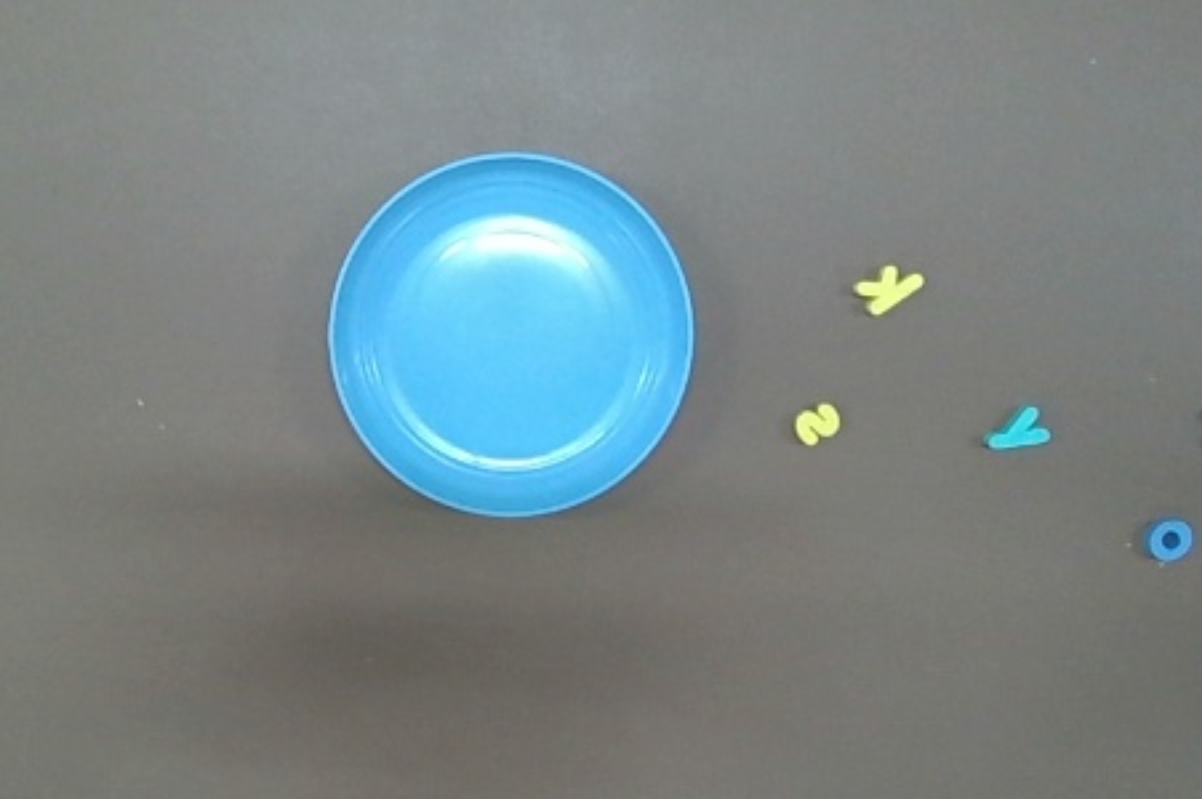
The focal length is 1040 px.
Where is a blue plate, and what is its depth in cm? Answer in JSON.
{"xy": [510, 312], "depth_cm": 57.5}
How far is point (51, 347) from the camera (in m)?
0.587
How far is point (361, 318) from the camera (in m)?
0.569
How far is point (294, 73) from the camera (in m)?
0.558
